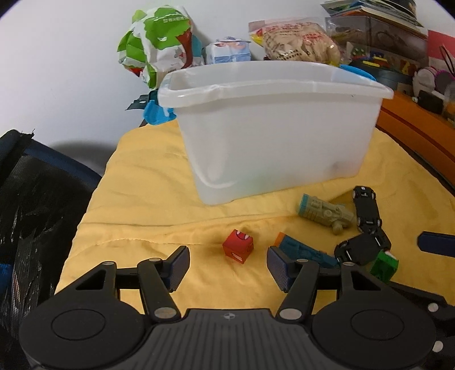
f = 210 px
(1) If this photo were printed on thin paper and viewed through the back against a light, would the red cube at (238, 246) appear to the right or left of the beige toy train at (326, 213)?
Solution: right
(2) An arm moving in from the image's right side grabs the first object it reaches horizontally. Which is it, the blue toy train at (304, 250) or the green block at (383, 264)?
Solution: the green block
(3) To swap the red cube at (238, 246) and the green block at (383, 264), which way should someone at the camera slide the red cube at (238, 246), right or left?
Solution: right
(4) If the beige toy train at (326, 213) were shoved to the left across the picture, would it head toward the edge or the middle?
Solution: the middle
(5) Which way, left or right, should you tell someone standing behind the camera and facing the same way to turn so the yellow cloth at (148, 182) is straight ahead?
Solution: left
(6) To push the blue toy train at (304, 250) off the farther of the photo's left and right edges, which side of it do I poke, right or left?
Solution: right
